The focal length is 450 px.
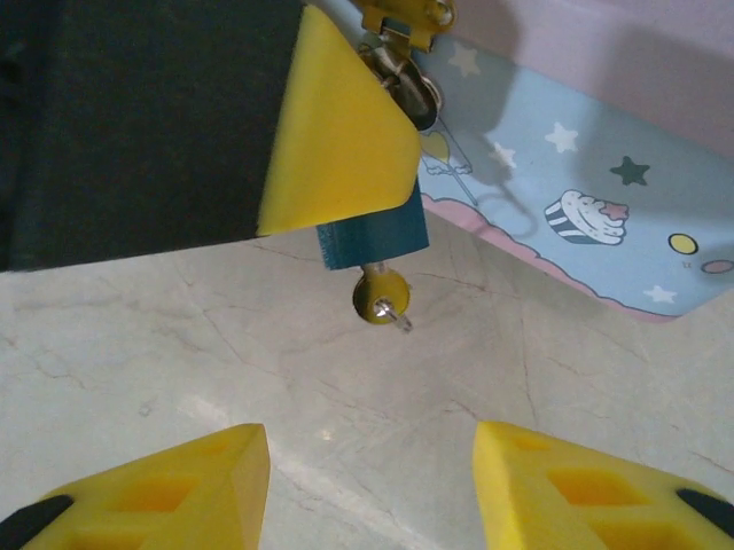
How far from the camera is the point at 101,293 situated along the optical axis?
219 mm

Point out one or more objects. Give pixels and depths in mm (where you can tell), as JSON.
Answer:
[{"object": "key", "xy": [380, 297], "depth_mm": 104}, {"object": "cupcake", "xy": [587, 220]}, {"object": "small blue-bodied padlock", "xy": [373, 238], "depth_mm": 97}]

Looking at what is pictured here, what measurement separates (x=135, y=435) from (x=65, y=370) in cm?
5.2

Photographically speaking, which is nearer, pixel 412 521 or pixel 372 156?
pixel 372 156

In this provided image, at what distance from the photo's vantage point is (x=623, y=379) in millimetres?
159

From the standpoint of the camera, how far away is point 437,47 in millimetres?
89

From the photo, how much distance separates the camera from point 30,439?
223 millimetres

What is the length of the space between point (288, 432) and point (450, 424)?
0.067 m

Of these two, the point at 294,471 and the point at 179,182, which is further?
the point at 294,471

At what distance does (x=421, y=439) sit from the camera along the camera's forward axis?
17.5 cm

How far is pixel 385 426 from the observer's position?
0.587 ft

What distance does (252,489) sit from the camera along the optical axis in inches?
3.34

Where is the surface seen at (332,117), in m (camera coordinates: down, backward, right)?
(-0.025, -0.070, -0.005)

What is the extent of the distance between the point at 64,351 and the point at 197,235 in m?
0.204

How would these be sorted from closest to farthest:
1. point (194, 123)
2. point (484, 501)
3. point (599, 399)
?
1. point (194, 123)
2. point (484, 501)
3. point (599, 399)

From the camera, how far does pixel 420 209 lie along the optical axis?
0.101 metres

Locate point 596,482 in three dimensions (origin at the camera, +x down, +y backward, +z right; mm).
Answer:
(33, -71, 37)

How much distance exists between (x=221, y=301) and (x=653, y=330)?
6.77 inches
